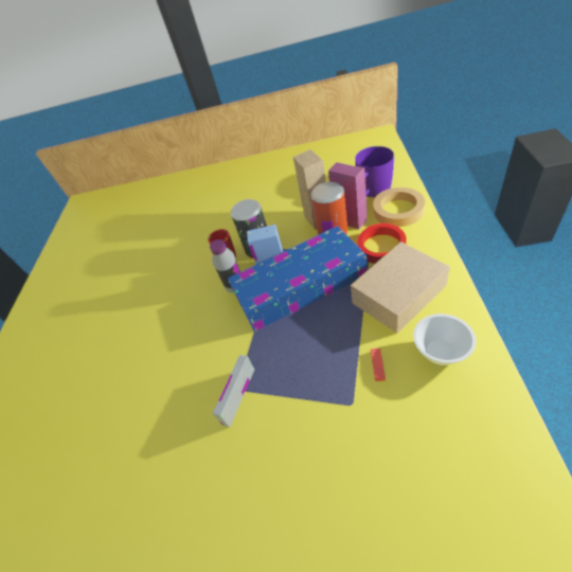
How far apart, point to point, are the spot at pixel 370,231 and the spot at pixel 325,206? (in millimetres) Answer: 123 mm
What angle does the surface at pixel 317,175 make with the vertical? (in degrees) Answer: 0°
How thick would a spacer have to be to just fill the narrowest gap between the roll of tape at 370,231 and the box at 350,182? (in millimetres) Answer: 26 mm
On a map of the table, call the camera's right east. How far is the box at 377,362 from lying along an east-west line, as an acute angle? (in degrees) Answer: 89°
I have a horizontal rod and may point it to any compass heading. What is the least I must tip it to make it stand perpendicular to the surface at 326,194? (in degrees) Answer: 89°
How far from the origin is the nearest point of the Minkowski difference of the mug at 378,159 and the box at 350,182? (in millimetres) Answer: 35 mm
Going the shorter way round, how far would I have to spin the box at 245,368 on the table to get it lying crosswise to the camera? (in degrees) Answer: 71°
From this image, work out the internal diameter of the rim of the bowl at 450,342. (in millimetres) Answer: 80 mm
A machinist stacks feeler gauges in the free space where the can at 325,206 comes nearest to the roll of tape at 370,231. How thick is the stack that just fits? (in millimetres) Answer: 33 mm
